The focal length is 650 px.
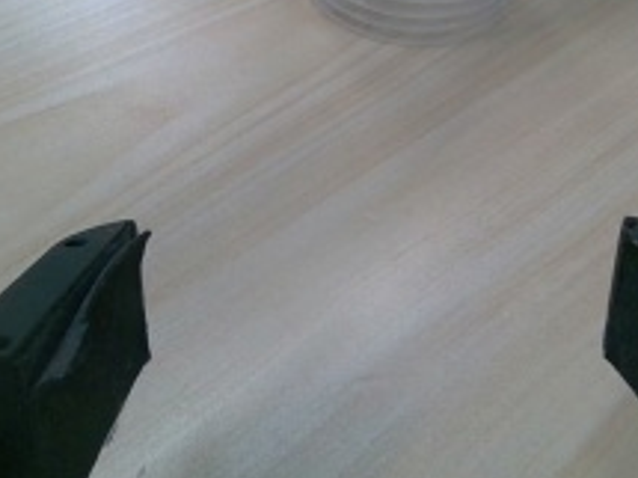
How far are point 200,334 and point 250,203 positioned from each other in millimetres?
38

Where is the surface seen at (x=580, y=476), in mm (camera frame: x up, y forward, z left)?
(-49, 133, -54)

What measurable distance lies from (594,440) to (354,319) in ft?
0.187

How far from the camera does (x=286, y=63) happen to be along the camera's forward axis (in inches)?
7.72

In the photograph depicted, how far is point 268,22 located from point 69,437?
162 mm

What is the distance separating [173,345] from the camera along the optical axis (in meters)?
0.144

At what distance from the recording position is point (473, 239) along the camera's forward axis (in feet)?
0.539

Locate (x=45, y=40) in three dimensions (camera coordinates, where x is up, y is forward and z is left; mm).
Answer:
(62, 196, 85)

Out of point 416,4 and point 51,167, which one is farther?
point 416,4

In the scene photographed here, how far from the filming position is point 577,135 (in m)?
0.186

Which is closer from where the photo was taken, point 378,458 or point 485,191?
point 378,458

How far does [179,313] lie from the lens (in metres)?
0.149

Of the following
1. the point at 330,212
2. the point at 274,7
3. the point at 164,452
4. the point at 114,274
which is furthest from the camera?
the point at 274,7

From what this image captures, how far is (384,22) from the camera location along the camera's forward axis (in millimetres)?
197

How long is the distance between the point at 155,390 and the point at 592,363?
3.83 inches

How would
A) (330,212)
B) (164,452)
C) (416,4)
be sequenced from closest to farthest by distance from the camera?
(164,452), (330,212), (416,4)

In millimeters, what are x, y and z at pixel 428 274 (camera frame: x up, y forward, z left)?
(-9, 158, -27)

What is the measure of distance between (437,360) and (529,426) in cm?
2.3

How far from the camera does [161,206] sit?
164mm

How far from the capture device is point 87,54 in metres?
0.194

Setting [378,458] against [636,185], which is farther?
[636,185]

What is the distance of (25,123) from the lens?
0.582 feet

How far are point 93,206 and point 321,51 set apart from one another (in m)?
0.085
